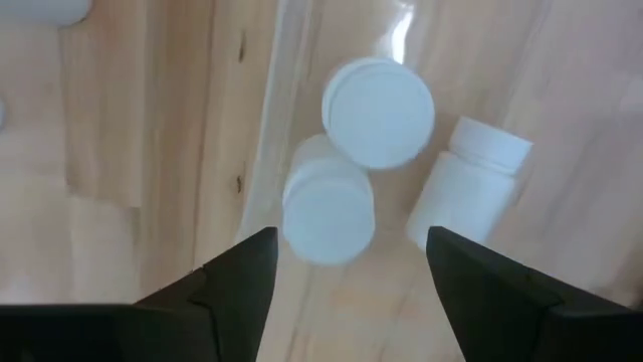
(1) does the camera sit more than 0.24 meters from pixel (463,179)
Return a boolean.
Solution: False
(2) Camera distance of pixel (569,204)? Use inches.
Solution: Roughly 8.2 inches.
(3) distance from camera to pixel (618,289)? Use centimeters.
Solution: Roughly 23.3 centimeters.
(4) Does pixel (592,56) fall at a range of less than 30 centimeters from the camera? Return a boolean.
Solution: True
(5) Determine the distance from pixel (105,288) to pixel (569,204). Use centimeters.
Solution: Roughly 31.4 centimeters.
